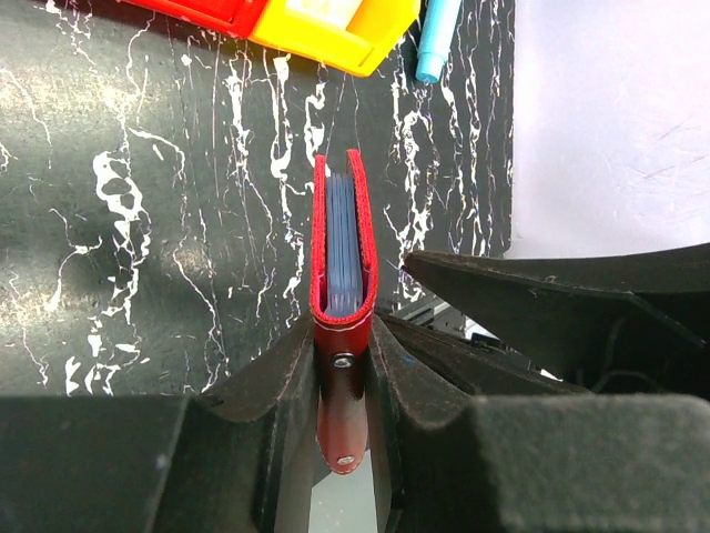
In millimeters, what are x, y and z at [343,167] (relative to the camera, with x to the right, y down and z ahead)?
(-3, -96, 406)

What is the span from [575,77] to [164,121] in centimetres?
55.8

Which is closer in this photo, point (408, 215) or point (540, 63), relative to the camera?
point (408, 215)

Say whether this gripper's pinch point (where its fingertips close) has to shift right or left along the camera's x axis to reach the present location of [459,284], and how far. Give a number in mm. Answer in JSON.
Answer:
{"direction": "right", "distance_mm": 44}

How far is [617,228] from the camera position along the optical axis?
60.5cm

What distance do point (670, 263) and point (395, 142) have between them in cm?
36.4

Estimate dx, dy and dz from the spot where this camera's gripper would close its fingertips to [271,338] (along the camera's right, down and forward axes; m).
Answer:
(-0.063, 0.040, 0.226)

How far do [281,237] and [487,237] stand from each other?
14.89 inches

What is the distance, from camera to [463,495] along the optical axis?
0.114ft

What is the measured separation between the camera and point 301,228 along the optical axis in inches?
15.01

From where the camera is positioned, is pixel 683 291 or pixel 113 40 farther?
pixel 113 40

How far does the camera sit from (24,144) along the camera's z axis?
0.763 ft

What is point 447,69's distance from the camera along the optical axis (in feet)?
1.652

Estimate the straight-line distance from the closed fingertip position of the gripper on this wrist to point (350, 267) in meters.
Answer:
0.039

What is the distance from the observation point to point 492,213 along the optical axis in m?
0.637

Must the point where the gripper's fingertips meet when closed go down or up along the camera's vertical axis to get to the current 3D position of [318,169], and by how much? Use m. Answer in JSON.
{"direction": "up", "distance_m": 0.052}

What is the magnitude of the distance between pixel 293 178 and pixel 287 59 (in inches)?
3.67

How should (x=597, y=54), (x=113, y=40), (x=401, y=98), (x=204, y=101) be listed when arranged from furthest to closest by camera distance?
1. (x=597, y=54)
2. (x=401, y=98)
3. (x=204, y=101)
4. (x=113, y=40)

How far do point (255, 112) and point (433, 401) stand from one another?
0.306 meters

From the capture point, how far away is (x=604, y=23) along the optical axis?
55.4cm

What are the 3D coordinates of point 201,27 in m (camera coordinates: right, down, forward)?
(-0.098, -0.164, 0.291)

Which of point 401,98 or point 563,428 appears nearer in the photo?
point 563,428

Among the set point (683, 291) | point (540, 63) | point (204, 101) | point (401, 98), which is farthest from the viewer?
point (540, 63)

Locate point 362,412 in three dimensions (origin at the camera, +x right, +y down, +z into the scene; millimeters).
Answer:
(5, 45, 138)

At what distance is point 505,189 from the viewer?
2.161 ft

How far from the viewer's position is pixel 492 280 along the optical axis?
150mm

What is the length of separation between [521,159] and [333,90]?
0.399 meters
